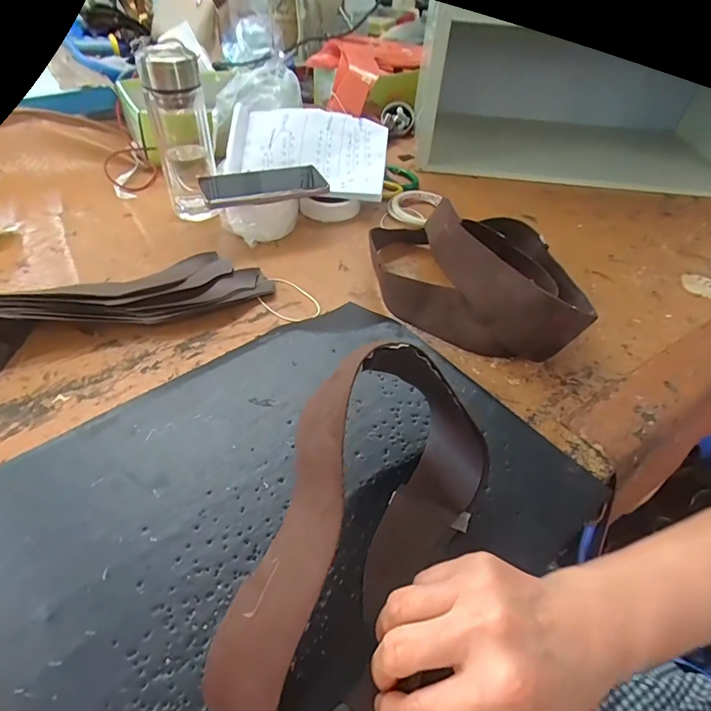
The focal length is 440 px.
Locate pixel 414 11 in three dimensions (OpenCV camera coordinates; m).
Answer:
(0.176, -1.026, 1.328)

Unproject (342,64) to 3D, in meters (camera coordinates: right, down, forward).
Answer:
(-0.027, -0.593, 0.905)

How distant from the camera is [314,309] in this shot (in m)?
0.508

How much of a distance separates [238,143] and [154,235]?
188 mm

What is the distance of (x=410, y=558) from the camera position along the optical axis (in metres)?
0.305

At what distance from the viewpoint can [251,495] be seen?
13.03 inches

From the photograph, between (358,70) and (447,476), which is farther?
(358,70)

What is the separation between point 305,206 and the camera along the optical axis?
64.9cm

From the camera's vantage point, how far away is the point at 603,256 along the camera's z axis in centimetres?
62.9

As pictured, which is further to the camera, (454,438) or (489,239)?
(489,239)

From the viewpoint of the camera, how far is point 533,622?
21.8 cm

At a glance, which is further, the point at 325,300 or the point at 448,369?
the point at 325,300

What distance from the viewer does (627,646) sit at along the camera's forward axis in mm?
230

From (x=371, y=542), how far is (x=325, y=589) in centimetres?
4.4

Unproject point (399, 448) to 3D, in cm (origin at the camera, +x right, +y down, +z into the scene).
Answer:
(3.6, 7.7, 36.6)

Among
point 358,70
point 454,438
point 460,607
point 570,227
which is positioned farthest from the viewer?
point 358,70

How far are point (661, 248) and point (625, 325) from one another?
0.699ft

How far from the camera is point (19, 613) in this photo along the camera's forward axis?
0.271 meters

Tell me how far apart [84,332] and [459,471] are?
401 mm

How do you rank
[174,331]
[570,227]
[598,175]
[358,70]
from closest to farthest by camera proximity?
[174,331] < [570,227] < [358,70] < [598,175]

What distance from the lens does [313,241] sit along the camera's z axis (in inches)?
23.95

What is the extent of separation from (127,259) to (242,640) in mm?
483

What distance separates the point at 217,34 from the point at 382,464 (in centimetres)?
123.2
